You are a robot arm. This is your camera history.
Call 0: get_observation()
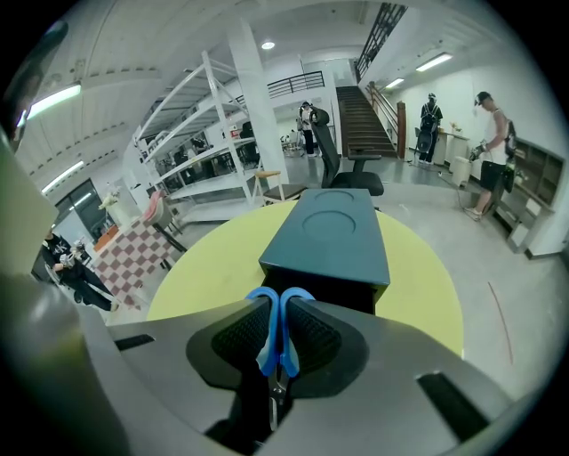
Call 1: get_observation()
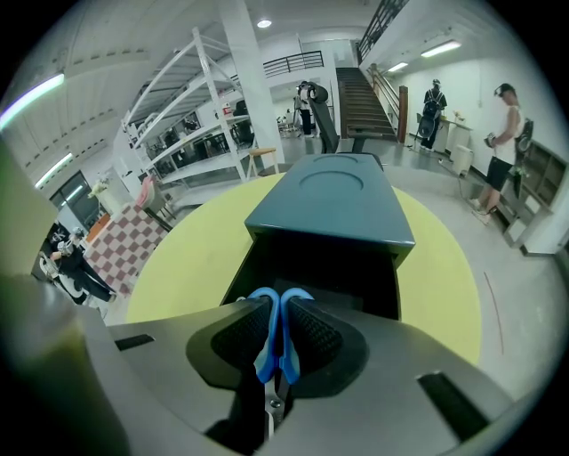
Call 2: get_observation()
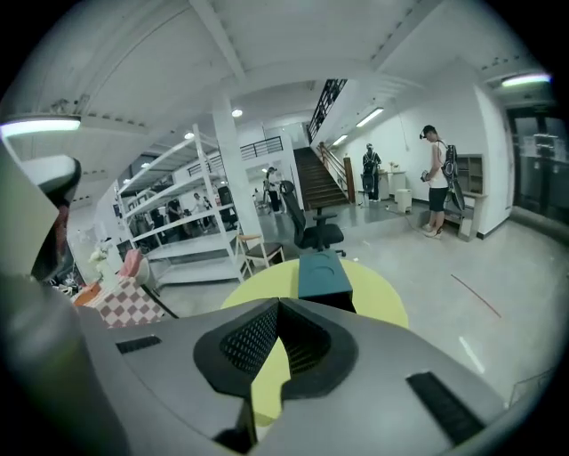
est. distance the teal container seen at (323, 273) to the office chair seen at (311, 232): 120.7 cm.
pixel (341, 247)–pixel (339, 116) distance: 333.6 cm.
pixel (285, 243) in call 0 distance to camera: 18.0 cm.
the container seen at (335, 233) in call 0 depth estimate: 17.4 cm.
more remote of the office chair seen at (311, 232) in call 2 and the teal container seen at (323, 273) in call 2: The office chair.
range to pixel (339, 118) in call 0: 226.5 cm.
